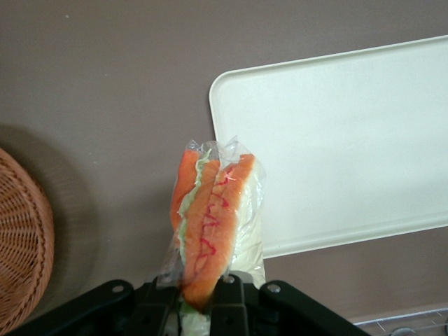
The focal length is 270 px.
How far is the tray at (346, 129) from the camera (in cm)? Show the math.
Physical size ≈ 26.9 cm
Edge pixels: (326, 56), (357, 241)
Apparent size = √((357 - 326)² + (241 - 56)²) = 188 px
Distance from the camera = focal length × physical size / apparent size = 270 × 26.9 / 188 = 38.6 cm
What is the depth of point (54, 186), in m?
0.382
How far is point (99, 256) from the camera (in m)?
0.395
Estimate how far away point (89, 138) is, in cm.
37.7
